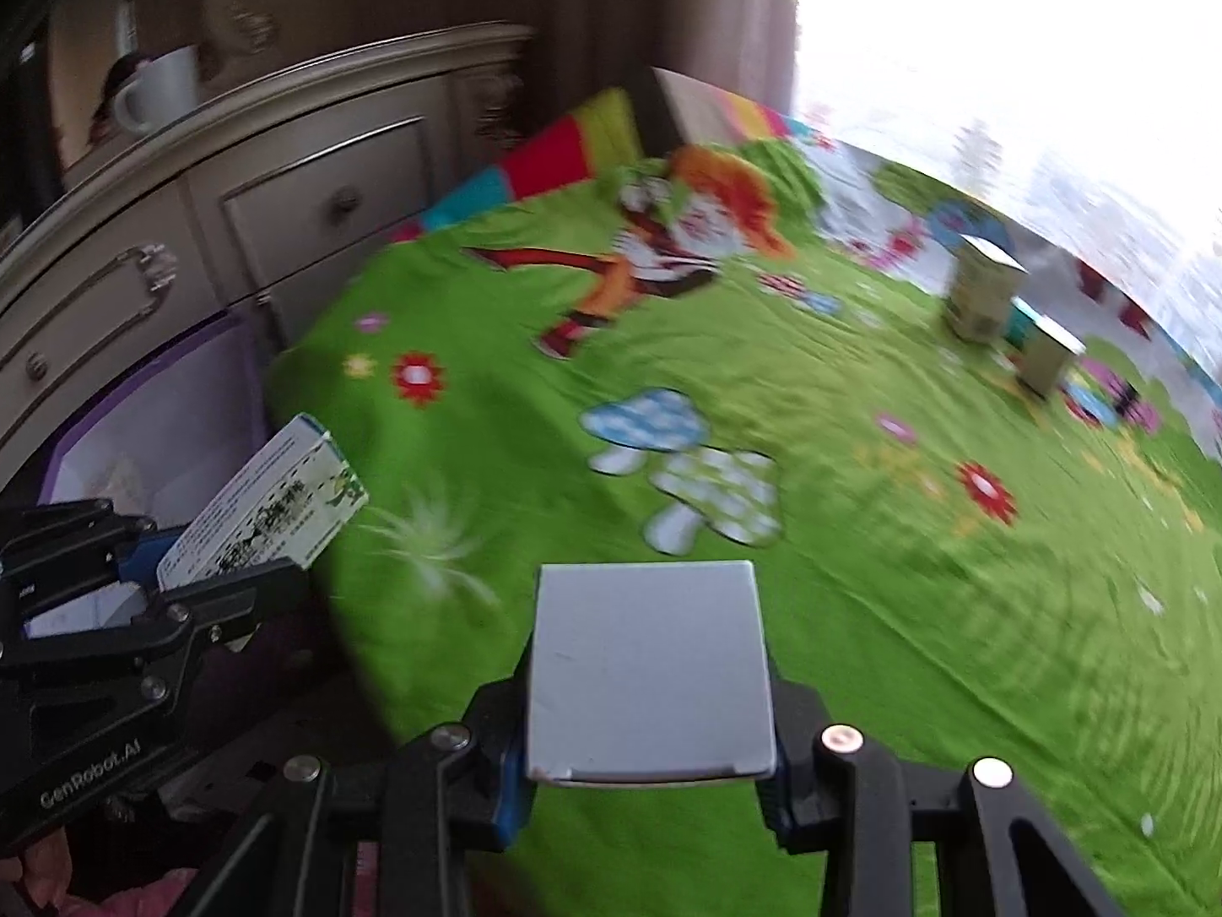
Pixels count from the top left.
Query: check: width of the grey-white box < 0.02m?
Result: No.
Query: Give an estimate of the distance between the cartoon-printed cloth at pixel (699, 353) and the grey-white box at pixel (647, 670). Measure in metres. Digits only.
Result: 0.225
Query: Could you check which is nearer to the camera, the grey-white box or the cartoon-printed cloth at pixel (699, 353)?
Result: grey-white box
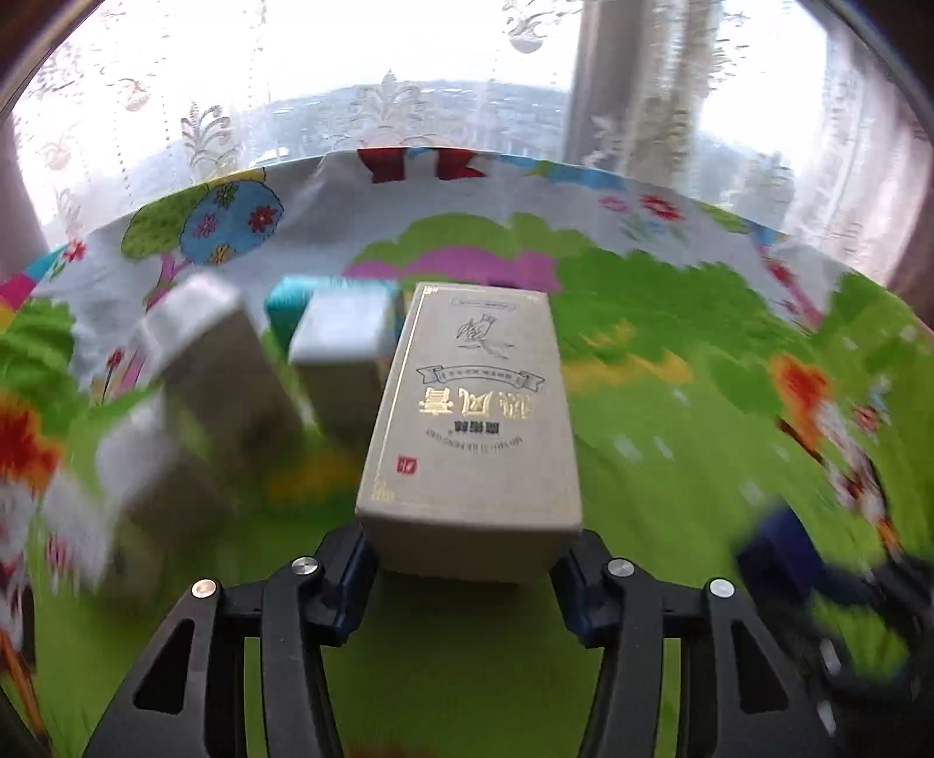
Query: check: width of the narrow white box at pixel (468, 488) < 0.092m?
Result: Yes.
